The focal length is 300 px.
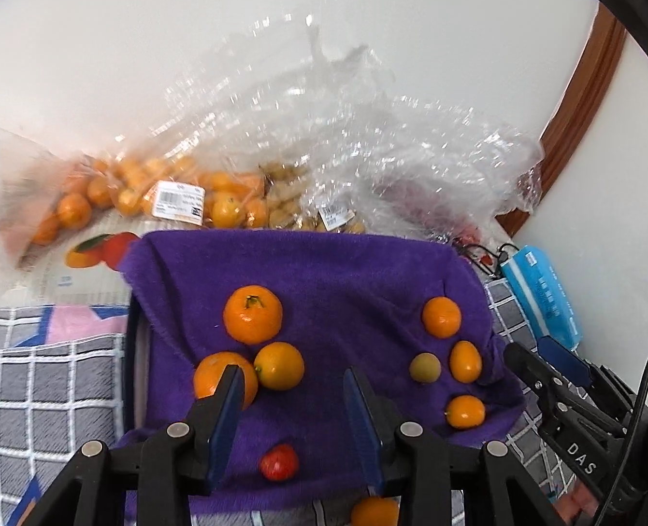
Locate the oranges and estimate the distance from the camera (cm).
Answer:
(252,314), 19.4 cm

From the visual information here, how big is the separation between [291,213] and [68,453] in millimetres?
286

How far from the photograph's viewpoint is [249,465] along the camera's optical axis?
15.3 cm

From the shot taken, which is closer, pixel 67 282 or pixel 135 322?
pixel 135 322

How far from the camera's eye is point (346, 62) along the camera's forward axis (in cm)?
29.2

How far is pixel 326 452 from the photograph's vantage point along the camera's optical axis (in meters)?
0.175

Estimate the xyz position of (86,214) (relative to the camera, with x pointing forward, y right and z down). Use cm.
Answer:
(23.4, -24.2, -6.0)

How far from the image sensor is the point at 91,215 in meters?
0.243

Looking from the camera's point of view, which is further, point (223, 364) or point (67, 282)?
point (67, 282)

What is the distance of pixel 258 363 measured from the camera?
0.603ft

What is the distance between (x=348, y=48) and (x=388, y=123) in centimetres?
12.3

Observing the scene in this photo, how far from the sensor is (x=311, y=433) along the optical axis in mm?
182

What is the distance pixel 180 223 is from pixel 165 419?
18.4 cm

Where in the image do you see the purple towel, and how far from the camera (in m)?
(348, 272), 0.288 m

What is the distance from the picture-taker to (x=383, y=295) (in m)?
0.283

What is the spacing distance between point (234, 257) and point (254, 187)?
0.086 metres

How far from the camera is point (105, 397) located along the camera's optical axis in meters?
0.146

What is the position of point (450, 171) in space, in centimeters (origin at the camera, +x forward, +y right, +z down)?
(27.4, 12.9, -9.5)

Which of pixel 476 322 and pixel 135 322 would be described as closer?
pixel 135 322
